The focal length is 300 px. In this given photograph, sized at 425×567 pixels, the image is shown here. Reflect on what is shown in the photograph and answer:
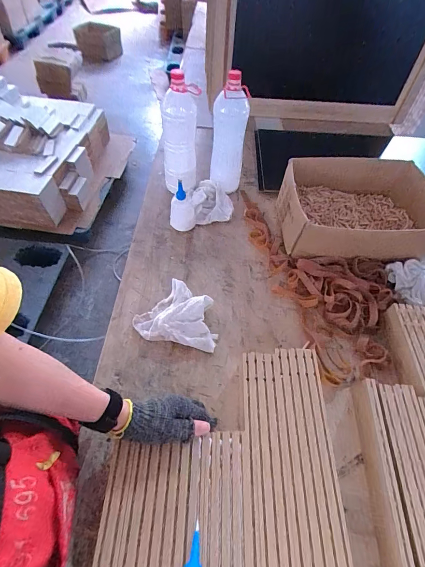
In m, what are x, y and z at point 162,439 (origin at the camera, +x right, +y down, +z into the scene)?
(-0.074, 0.231, 0.449)

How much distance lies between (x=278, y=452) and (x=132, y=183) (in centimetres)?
228.7

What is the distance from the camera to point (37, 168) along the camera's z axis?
5.377 feet

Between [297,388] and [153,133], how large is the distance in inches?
104.68

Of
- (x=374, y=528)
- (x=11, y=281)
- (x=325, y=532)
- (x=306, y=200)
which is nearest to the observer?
(x=11, y=281)

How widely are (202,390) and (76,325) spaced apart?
119.8 centimetres

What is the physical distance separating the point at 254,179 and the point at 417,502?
0.858m

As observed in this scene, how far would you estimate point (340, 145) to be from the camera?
1178mm

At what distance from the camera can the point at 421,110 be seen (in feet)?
6.850

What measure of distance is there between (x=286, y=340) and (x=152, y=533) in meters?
0.403

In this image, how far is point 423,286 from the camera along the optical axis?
0.721 metres

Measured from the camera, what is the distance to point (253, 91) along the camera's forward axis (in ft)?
3.713

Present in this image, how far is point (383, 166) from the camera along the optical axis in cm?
80.3

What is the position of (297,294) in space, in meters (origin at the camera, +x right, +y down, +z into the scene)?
(0.199, 0.025, 0.707)

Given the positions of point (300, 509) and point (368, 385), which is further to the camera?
point (368, 385)

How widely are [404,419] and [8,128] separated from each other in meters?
2.155

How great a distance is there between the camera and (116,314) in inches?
26.26

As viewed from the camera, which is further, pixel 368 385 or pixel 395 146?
pixel 395 146

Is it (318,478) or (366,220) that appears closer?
(318,478)

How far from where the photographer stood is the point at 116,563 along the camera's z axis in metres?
0.390

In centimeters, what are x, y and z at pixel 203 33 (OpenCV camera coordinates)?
(-4.4, -123.8, 149.9)

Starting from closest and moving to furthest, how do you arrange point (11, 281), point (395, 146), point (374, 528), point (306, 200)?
point (11, 281), point (374, 528), point (306, 200), point (395, 146)

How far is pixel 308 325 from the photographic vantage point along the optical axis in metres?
0.673
